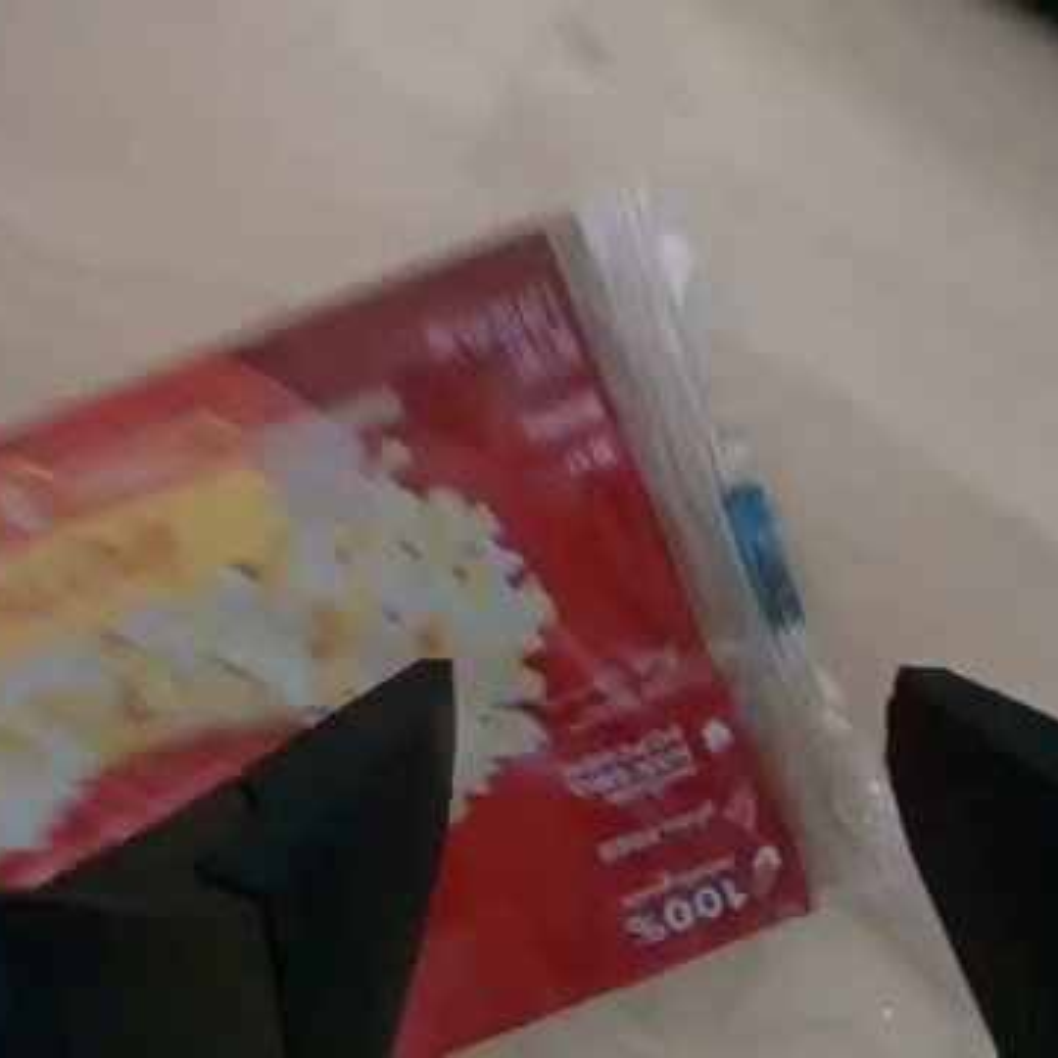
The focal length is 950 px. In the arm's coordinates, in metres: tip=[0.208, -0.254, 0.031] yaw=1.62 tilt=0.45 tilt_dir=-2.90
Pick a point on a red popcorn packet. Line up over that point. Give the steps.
Red popcorn packet: at (13, 648)
Spot straight below the gripper: (665, 682)
Offset right in the image ≈ -0.085 m
Offset up in the image ≈ 0.004 m
Image right, in the arm's axes = (cos(yaw), sin(yaw)) = (cos(1.62), sin(1.62)) = (-0.049, 0.999)
Image up, in the arm's axes = (-sin(yaw), cos(yaw)) = (-0.999, -0.049)
Move = offset right × image right + offset up × image up = -0.085 × (-0.049, 0.999) + 0.004 × (-0.999, -0.049) = (0.000, -0.085) m
Goal = tip + move = (0.208, -0.254) + (0.000, -0.085) = (0.208, -0.339) m
Distance to move = √(0.000² + (-0.085)²) = 0.085 m
Lined up to begin with (within 0.02 m)? 0.085 ≥ 0.02, so no
